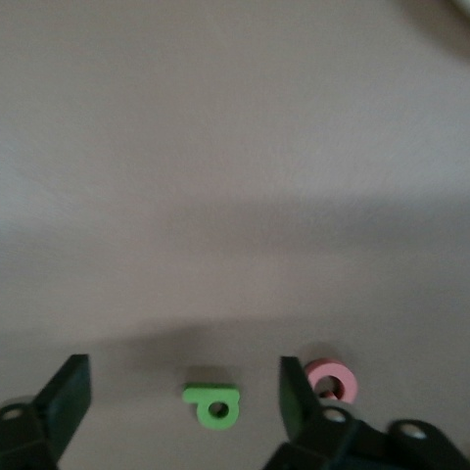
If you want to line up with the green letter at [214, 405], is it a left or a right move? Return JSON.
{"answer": "right"}

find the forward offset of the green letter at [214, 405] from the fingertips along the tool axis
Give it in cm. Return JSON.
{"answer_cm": 5.0}

